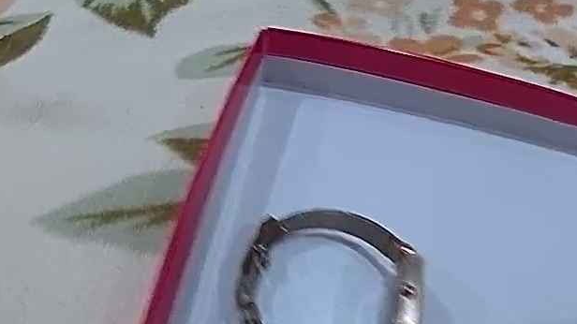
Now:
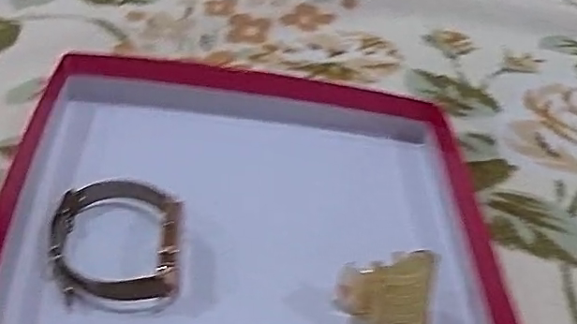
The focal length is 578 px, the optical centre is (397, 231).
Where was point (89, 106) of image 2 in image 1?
[289, 95]
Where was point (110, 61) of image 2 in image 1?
[318, 42]
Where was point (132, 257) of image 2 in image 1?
[348, 316]
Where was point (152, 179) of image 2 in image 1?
[377, 215]
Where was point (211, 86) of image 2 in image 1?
[447, 89]
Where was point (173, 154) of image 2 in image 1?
[398, 173]
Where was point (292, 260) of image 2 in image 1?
out of view
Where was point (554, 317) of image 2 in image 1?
out of view
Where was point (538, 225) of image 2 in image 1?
out of view
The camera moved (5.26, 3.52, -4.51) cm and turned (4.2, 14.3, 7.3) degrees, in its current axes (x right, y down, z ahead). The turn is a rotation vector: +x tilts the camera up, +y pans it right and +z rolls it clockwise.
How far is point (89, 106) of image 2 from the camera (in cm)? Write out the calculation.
Same point in image 1: (289, 95)
Lens distortion: too large to triangulate
Depth: about 26.8 cm
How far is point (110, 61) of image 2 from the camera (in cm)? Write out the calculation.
Same point in image 1: (318, 42)
Lens distortion: too large to triangulate
Depth: about 26.3 cm
